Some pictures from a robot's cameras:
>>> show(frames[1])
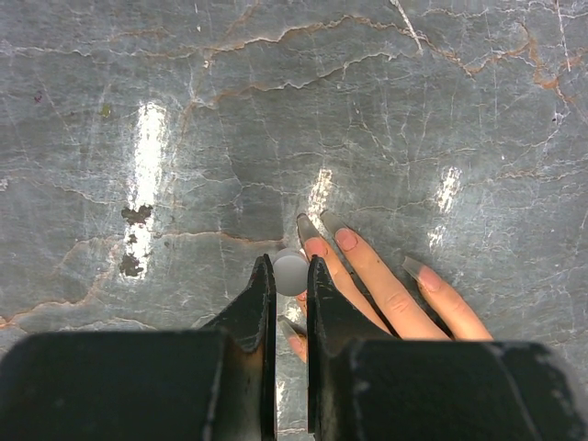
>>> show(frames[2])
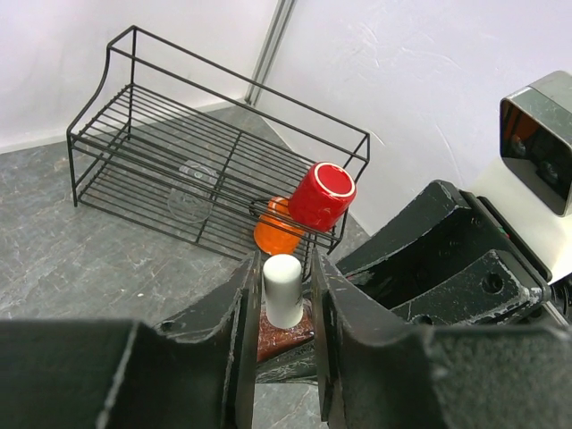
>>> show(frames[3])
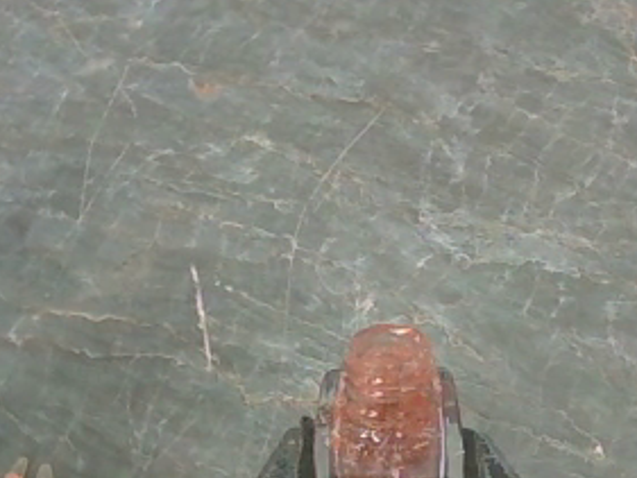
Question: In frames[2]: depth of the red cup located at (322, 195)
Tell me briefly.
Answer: Close to 52.2 cm.

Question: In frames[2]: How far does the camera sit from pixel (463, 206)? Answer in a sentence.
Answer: That's 15.4 cm.

